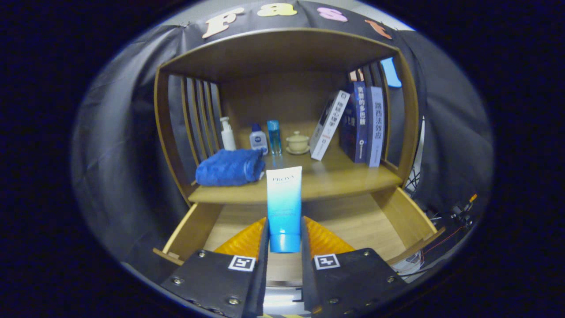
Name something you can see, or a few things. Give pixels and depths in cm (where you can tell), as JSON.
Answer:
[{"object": "wooden countertop", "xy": [344, 176], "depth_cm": 33.5}, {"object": "white book", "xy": [329, 126], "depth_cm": 39.0}, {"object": "slim clear-blue bottle", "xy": [274, 137]}, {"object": "white pump bottle", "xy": [227, 134], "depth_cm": 46.5}, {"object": "saucer", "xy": [298, 152], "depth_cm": 49.7}, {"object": "pale-to-bright-blue plastic squeeze tube", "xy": [284, 205], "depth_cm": 14.3}]

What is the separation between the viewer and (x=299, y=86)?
484mm

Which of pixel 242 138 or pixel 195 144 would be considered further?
pixel 242 138

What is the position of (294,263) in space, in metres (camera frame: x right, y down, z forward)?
(0.018, 0.234, 0.231)

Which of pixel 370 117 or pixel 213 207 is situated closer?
pixel 370 117

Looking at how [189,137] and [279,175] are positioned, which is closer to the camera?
[279,175]

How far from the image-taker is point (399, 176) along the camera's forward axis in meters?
0.28

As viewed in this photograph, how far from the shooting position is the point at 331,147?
0.56m

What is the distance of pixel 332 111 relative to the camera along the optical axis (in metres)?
0.37

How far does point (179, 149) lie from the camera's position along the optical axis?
0.57 metres

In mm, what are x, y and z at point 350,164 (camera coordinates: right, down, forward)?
(190, -1, 395)

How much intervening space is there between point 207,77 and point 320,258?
0.57 metres

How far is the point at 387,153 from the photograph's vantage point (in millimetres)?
340

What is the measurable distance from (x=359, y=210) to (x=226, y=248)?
1.250ft

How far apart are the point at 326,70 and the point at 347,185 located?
0.51 metres

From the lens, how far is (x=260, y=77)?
18.25 inches

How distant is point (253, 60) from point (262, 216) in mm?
516

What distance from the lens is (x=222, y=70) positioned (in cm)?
32.4
